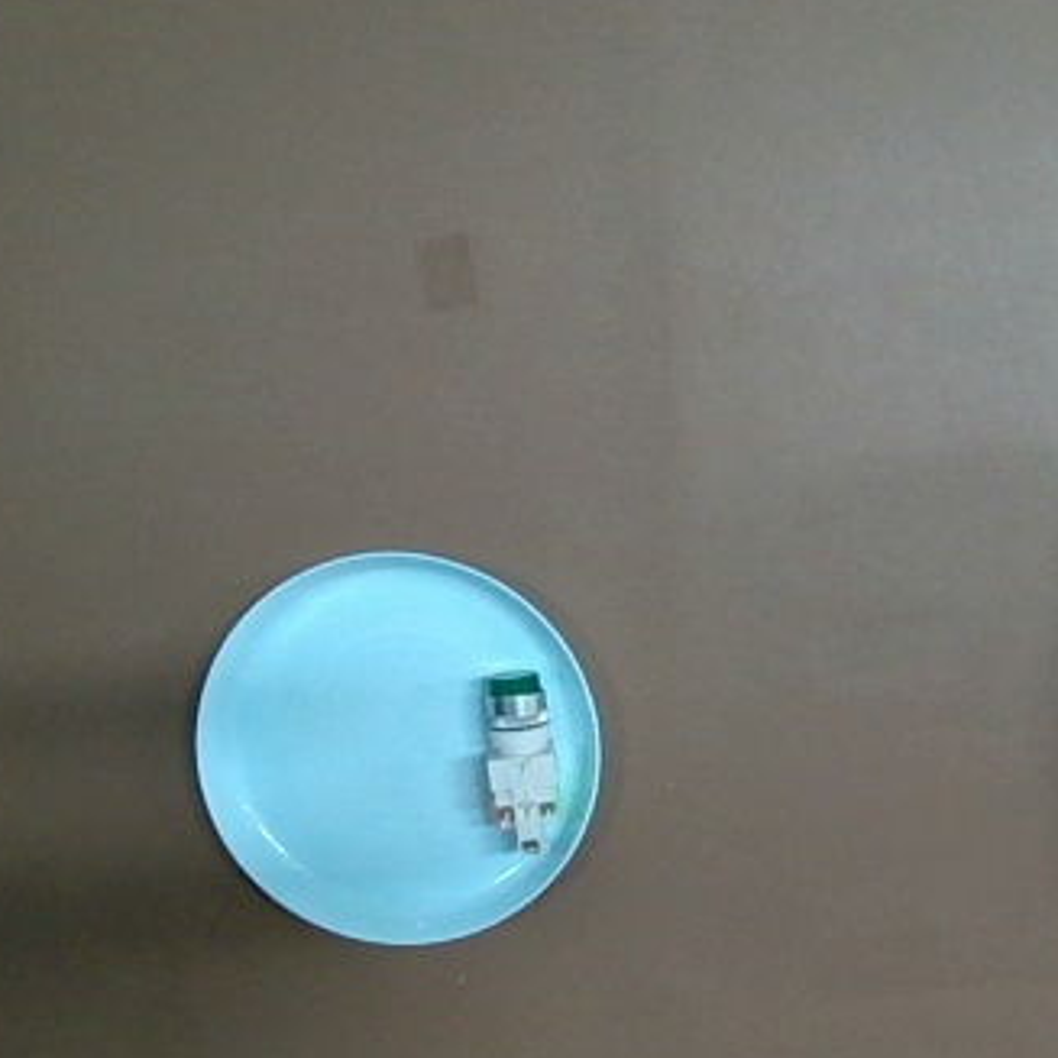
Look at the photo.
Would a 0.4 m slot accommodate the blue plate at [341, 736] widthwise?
yes
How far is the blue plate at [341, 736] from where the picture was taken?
approximately 0.582 m
